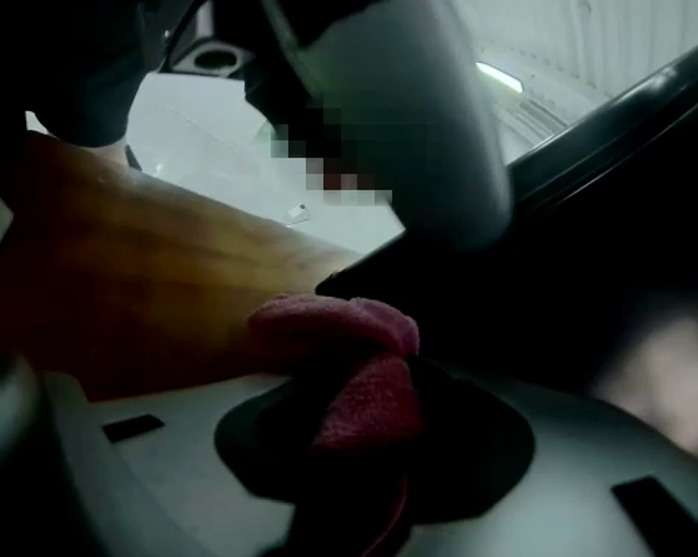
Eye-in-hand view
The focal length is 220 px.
**In this picture, how far from the camera is point (527, 138)? I need it in m. Digits only.**
2.55

**how far between point (527, 138) and point (531, 124)
I need it in m. Digits only.**
0.26

**Does point (517, 65) lie farther from the camera than point (531, 124)?**
nope

**Estimate the distance from the camera to point (552, 85). I need it in m. Digits only.**
1.47

